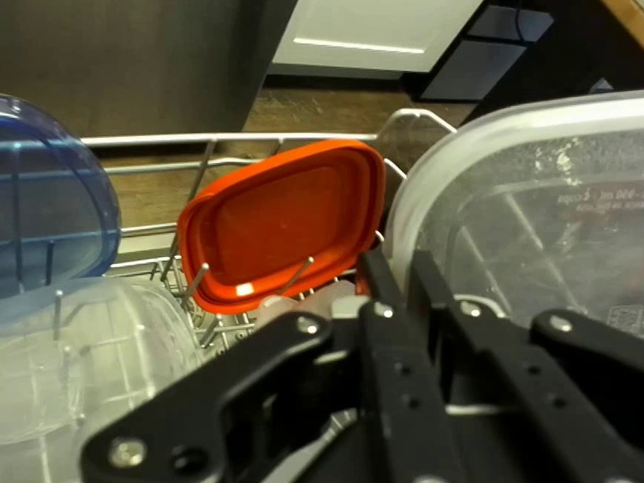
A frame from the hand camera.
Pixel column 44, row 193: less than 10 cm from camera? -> no
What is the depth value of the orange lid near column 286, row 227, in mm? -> The orange lid near column 286, row 227 has a depth from the camera of 427 mm.
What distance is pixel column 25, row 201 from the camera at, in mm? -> Along the camera's viewing axis, pixel column 25, row 201 is 290 mm out.
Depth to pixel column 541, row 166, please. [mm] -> Seen from the camera, pixel column 541, row 166 lies at a depth of 173 mm.
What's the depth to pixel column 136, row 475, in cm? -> The camera sees pixel column 136, row 475 at a depth of 8.0 cm.
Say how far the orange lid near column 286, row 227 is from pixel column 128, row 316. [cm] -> The 3D distance between the orange lid near column 286, row 227 and pixel column 128, row 316 comes to 14.1 cm.
